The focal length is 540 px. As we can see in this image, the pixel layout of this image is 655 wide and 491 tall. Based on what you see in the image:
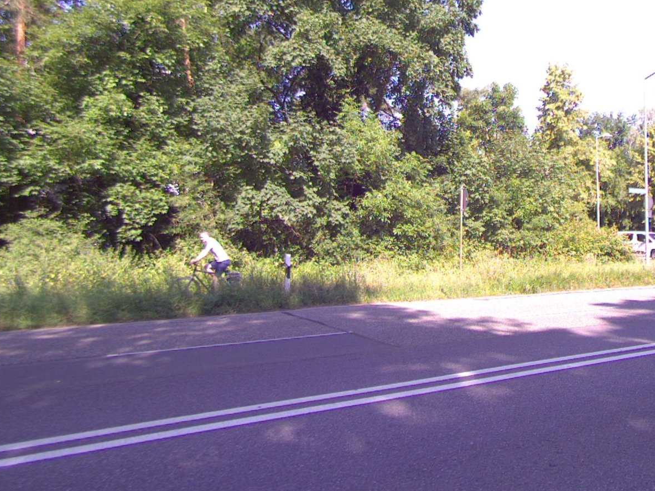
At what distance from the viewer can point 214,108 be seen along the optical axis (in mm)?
15559

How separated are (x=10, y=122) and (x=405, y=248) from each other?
1386 cm

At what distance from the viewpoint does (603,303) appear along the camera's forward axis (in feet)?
32.9

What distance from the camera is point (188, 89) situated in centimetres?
1946

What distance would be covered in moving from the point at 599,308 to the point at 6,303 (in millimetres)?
10162

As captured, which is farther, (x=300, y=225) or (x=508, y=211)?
(x=508, y=211)

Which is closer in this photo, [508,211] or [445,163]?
[508,211]

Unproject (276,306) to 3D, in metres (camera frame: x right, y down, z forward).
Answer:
(-0.96, 1.14, 11.02)

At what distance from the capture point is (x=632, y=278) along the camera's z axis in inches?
599

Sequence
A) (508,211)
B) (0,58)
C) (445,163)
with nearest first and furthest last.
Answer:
(0,58) → (508,211) → (445,163)

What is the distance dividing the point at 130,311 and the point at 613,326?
804 centimetres

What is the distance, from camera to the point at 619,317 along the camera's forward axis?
27.0ft

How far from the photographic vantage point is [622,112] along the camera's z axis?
6043 cm

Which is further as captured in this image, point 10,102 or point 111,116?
point 10,102

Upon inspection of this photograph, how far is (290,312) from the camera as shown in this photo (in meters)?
10.1

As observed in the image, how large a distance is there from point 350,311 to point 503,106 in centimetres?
2708

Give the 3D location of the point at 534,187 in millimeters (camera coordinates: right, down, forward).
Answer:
(8544, -2284, 21486)

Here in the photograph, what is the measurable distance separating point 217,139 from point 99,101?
354 cm

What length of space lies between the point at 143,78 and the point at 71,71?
2435mm

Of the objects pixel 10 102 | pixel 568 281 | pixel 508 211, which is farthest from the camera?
pixel 508 211

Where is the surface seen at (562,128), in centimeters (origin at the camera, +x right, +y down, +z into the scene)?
(1618, -777, 3532)

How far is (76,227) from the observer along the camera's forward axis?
1654cm

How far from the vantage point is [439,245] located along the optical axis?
769 inches
